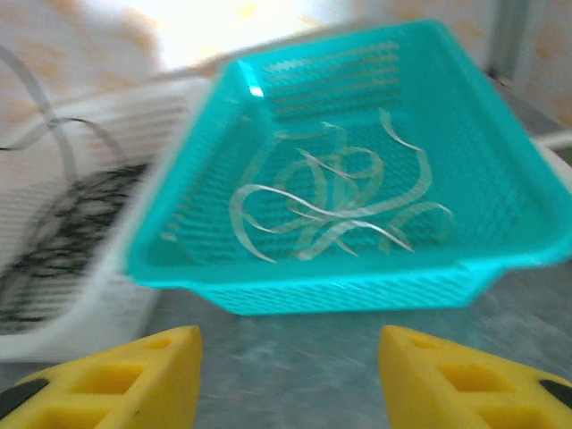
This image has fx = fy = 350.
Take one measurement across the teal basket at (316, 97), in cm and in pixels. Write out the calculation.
True size ≈ 25.9 cm
Edges: (167, 175), (543, 160)
Apparent size = √((543 - 167)² + (175 - 160)²) = 376 px
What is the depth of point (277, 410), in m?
0.236
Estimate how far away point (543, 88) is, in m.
0.472
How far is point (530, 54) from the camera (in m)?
0.481
